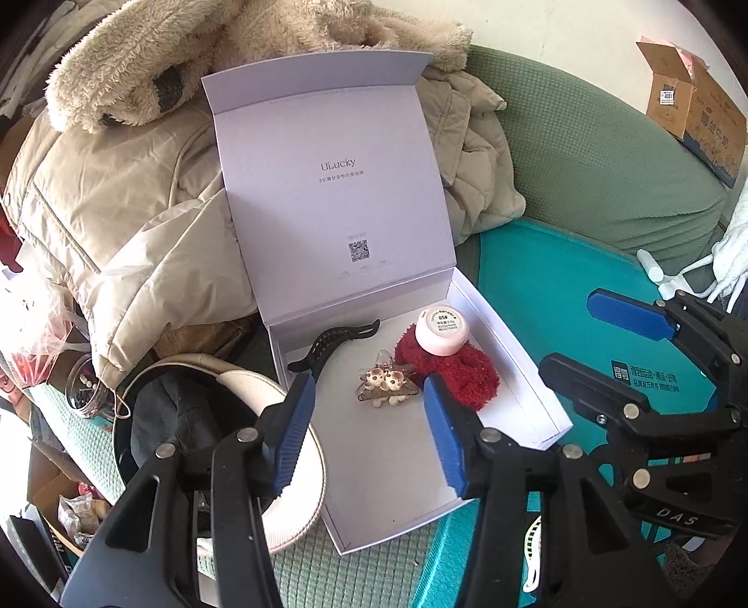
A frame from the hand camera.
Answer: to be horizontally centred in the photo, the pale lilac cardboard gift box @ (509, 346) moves left.
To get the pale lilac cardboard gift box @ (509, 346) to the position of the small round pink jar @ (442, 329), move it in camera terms 7.7 centimetres left, 2.0 centimetres up and 1.2 centimetres back.
